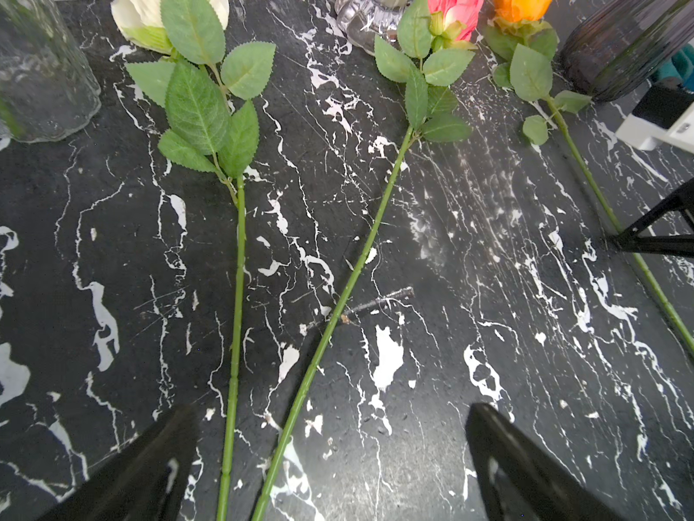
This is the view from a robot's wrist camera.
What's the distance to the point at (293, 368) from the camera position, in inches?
7.9 in.
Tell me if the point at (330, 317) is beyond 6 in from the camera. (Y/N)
Y.
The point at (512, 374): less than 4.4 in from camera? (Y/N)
N.
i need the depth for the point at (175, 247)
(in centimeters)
20.0 cm.
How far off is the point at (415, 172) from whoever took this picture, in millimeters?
277 mm.
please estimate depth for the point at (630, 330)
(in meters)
0.299 m.
